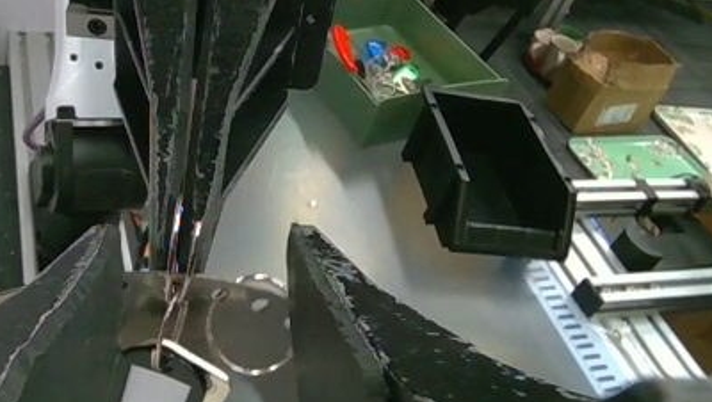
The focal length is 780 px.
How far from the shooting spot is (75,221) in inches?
22.13

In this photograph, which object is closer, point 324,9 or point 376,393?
point 376,393

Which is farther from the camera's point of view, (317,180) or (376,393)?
(317,180)

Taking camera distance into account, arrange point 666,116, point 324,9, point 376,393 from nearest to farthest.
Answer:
point 376,393 → point 324,9 → point 666,116

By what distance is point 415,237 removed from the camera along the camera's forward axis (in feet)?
2.547

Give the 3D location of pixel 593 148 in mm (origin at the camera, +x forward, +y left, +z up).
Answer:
(2852, -803, 188)

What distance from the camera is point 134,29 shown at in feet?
0.613

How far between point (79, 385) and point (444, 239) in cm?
67.3

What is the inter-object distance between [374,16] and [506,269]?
0.400 meters

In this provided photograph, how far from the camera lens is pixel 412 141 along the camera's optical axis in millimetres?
843

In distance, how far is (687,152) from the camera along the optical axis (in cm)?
308.1

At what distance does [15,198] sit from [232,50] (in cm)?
53.9

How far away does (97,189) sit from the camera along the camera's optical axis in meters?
0.522

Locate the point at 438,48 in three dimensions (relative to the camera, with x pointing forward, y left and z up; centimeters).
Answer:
(98.7, -9.9, 19.1)

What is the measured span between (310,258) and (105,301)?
34 mm

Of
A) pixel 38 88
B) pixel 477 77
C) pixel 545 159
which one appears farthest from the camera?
pixel 477 77

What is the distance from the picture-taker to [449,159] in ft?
2.476

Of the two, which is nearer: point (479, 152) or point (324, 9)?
point (324, 9)

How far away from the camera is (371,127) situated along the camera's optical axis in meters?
0.834

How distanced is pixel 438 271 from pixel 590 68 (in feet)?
7.156

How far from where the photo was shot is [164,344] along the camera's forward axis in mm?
167

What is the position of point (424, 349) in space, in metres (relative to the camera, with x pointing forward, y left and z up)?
(0.091, -0.007, -0.017)

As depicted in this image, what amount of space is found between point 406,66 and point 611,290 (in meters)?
0.361
